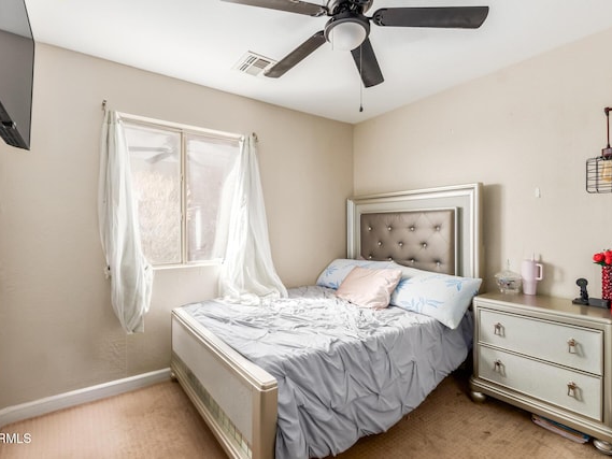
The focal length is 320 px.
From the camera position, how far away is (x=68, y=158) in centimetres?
205

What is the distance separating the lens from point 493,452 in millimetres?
1661

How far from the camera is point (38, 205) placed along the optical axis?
1.95 m

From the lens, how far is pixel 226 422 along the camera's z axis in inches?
61.2

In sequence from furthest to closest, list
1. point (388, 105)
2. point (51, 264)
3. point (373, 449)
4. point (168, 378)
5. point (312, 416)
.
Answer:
point (388, 105), point (168, 378), point (51, 264), point (373, 449), point (312, 416)

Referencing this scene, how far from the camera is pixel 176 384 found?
2.34 m

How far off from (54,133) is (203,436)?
6.78ft

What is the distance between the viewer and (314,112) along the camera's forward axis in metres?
3.17

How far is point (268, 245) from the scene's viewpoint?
110 inches

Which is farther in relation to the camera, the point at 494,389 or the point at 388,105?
the point at 388,105

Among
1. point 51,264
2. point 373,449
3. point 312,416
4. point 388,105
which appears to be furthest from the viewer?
point 388,105

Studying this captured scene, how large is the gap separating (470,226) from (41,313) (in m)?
2.98

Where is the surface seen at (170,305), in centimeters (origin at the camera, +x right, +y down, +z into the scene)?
(-104, 59, 242)

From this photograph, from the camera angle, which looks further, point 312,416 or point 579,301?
point 579,301

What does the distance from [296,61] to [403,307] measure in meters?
1.77

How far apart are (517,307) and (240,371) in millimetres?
1648

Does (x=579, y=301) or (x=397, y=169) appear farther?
(x=397, y=169)

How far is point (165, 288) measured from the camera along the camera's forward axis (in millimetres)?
2403

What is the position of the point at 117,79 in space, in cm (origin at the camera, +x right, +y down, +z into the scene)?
(-132, -106, 221)

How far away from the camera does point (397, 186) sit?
308cm

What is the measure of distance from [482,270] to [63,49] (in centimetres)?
325

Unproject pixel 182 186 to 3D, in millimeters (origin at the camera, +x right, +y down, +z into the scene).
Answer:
(-988, -343, 2524)

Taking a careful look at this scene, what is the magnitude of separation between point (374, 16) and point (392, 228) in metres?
1.80
